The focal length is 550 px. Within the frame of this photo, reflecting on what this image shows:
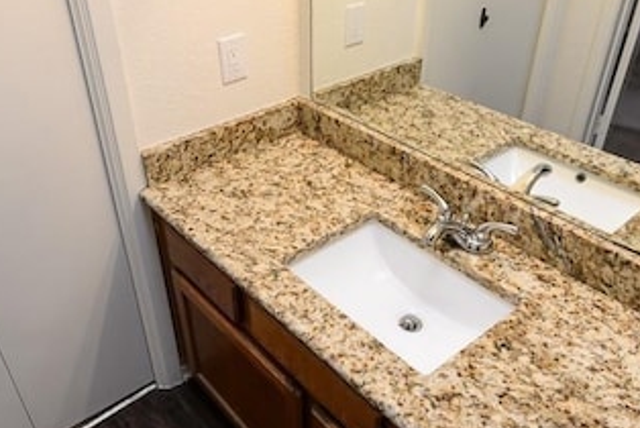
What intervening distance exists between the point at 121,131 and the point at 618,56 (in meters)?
1.09

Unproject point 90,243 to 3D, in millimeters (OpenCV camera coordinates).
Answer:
(-631, 81, 1489)

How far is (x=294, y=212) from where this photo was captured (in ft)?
4.51

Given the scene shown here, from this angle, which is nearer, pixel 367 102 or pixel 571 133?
pixel 571 133

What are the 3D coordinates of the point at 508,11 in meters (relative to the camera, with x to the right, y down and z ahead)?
(0.41, -0.45, 1.24)

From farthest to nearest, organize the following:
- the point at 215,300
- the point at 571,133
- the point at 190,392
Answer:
the point at 190,392 > the point at 215,300 > the point at 571,133

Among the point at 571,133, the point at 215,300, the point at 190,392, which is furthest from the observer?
the point at 190,392

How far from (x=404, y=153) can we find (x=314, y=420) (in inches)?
26.9

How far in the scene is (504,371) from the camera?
0.95 metres

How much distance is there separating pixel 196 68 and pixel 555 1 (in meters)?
0.85

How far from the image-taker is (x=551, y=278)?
116 centimetres

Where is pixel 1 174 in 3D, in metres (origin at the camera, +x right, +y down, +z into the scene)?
(-0.75, -0.09, 1.26)

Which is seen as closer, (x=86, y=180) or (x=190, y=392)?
(x=86, y=180)

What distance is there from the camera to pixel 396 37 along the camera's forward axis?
152cm

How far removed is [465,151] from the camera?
4.36ft

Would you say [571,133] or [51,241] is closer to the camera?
[571,133]

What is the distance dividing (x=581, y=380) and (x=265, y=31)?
3.72ft

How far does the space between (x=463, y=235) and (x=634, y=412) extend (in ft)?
1.56

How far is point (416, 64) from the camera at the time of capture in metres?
1.49

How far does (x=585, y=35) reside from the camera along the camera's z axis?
42.6 inches

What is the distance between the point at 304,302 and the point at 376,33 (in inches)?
32.9

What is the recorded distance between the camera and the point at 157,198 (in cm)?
144

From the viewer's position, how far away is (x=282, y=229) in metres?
1.32
